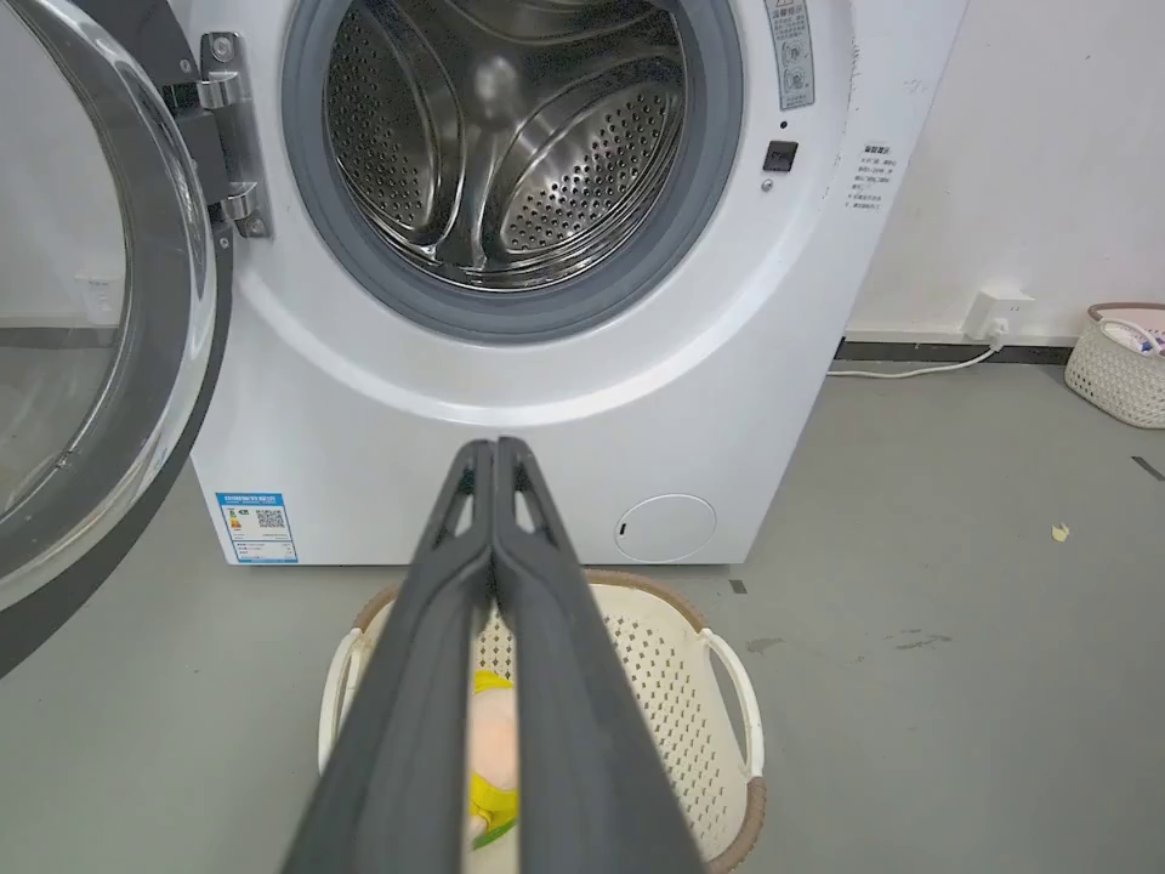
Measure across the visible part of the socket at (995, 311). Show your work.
Real size ≈ 11.5 cm
Endpoints: (977, 340), (1012, 287)
Apparent size = √((1012 − 977)² + (340 − 287)²) = 64 px
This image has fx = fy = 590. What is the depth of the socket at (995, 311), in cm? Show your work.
Distance from the camera = focal length × real size / apparent size = 590 × 11.5 / 64 = 106.0 cm
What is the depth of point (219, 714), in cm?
56.6
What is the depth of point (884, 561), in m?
0.760
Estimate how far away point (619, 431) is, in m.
0.576
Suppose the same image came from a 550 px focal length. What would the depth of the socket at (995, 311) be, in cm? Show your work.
Distance from the camera = focal length × real size / apparent size = 550 × 11.5 / 64 = 98.8 cm
